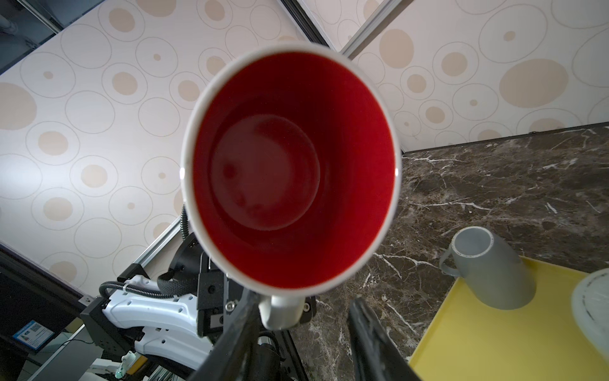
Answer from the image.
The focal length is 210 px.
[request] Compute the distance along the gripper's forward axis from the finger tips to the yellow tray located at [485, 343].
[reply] approx. 11.3 centimeters
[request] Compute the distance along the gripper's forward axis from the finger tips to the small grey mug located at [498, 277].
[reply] approx. 14.3 centimeters
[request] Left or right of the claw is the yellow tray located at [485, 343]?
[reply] right
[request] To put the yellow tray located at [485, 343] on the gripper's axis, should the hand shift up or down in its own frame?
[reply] down
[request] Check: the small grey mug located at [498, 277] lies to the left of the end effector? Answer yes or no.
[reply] no
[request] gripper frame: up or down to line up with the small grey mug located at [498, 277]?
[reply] down
